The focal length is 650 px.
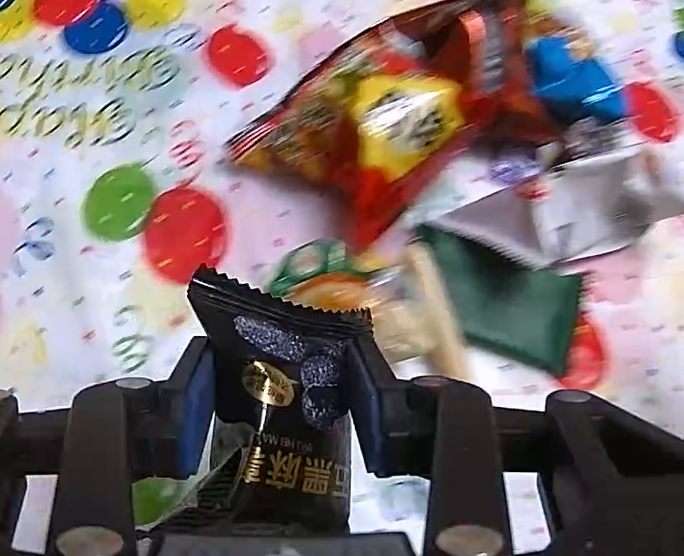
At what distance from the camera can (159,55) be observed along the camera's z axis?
329 millimetres

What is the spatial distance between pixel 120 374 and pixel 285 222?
0.10 meters

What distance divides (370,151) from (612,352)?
0.494 feet

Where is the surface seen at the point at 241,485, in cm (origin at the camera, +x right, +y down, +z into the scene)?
(-2.1, 4.5, 13.4)

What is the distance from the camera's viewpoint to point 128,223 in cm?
27.9

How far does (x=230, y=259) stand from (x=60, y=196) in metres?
0.09

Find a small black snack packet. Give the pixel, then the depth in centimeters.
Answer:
(284, 384), 14.3 centimeters

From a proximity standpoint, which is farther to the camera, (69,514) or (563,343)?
(563,343)

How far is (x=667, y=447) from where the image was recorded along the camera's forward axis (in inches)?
3.33

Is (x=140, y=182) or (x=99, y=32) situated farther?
(x=99, y=32)

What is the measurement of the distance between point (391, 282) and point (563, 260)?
94 millimetres

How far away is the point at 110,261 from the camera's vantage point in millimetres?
270

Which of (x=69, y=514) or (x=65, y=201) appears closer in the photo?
(x=69, y=514)

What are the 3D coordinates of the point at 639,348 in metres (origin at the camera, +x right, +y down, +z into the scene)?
(0.145, 0.037, 0.291)

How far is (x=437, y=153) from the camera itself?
0.27 meters

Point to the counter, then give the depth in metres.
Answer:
[11,176], 0.280 metres

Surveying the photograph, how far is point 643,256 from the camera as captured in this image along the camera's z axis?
1.038ft

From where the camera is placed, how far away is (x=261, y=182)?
30.0 cm

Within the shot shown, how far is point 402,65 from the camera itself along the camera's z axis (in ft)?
0.92
